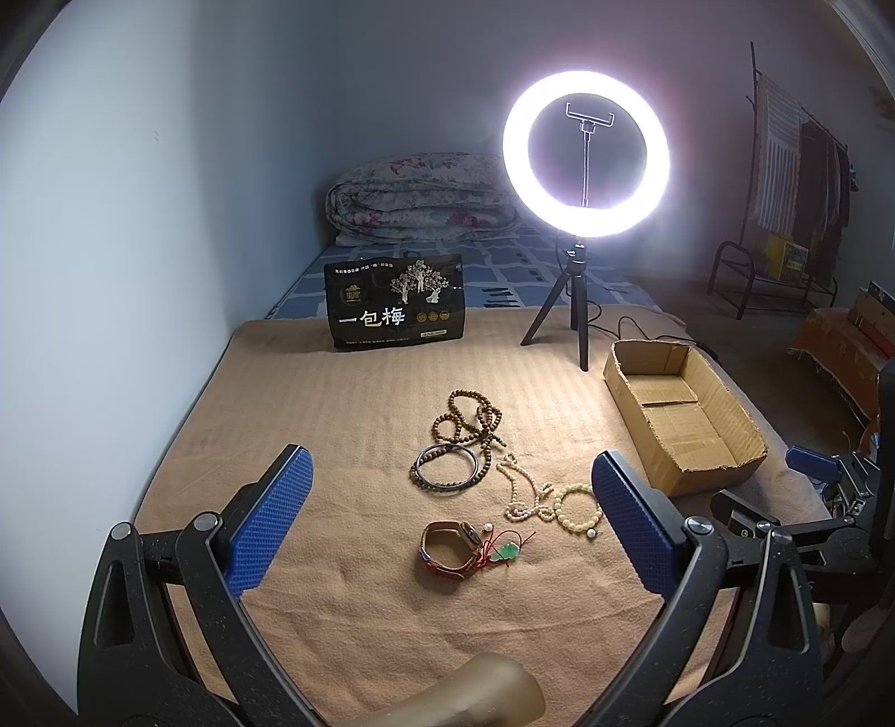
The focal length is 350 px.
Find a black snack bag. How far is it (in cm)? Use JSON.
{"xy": [380, 301], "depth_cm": 56.6}
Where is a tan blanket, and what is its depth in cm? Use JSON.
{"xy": [362, 627], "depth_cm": 22.5}
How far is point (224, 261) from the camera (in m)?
0.567
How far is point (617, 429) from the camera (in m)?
0.420
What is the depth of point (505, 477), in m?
0.370
